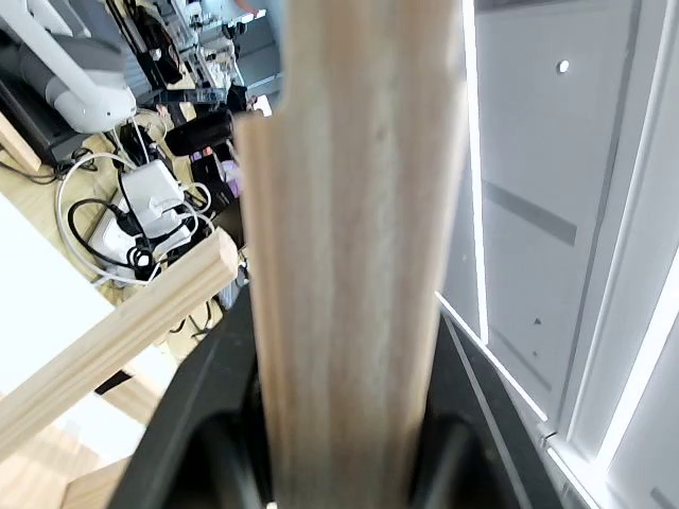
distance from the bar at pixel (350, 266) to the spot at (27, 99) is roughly 565mm
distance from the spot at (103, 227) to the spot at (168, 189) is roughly 117mm
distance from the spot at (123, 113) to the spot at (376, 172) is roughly 559mm
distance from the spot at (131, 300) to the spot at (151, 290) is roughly 12mm
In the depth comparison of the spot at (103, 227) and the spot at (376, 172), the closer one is the spot at (376, 172).
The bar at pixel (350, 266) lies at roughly 52mm from the camera.
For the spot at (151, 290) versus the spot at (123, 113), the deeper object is the spot at (123, 113).
